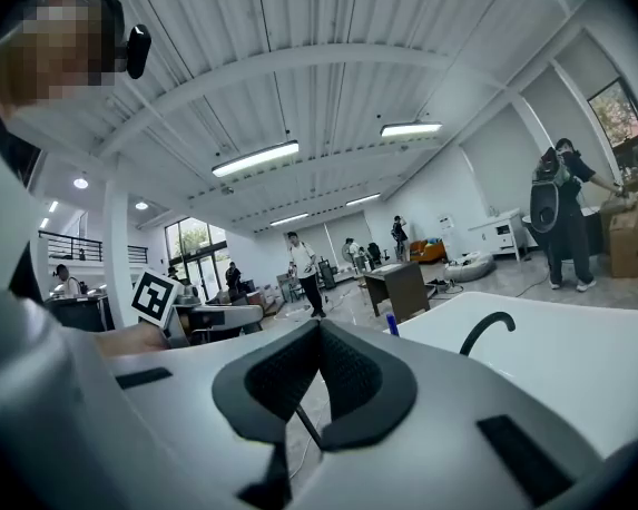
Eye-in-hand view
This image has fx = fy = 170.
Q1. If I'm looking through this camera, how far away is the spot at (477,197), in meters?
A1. 2.663 meters

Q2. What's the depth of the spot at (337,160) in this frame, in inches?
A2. 110.5 inches

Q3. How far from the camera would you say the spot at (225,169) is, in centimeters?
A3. 182.8 centimeters

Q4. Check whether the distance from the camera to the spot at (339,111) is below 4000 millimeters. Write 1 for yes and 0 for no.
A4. 1

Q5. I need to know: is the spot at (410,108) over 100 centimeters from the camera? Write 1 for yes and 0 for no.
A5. 1

